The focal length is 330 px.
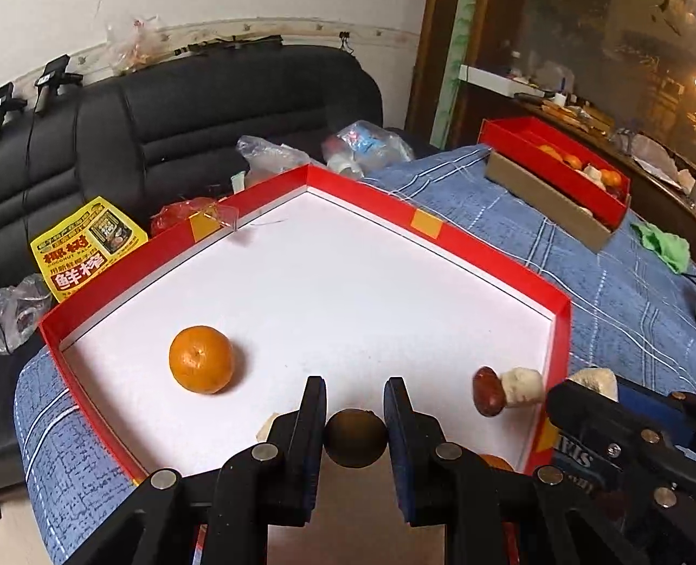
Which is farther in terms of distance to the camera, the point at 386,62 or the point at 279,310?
the point at 386,62

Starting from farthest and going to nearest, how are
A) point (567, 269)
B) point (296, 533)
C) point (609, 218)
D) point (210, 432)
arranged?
1. point (609, 218)
2. point (567, 269)
3. point (210, 432)
4. point (296, 533)

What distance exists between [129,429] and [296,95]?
1101 millimetres

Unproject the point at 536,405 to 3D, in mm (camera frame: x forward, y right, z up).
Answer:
(176, 119, -76)

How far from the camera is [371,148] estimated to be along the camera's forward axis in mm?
875

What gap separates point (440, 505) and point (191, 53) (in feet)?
4.104

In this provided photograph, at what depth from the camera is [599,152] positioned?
2.155 feet

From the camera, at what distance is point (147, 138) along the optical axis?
75.8 centimetres

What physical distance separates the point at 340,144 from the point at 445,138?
63.1 centimetres

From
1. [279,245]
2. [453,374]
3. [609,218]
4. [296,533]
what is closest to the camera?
[296,533]

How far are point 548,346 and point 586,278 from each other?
0.445ft

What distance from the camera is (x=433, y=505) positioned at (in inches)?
2.46

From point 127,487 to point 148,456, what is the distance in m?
0.020

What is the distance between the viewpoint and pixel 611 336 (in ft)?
0.773

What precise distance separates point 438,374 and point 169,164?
36.99 inches

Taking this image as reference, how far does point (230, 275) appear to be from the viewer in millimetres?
218

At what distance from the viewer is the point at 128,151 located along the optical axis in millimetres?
735

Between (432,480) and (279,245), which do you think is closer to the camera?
(432,480)

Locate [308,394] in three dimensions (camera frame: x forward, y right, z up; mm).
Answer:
(105, -13, -37)

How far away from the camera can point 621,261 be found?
34.3cm

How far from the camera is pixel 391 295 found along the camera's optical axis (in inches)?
9.01

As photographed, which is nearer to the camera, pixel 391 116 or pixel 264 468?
pixel 264 468

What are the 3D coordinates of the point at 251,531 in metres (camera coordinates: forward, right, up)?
(0.049, -0.019, -0.048)
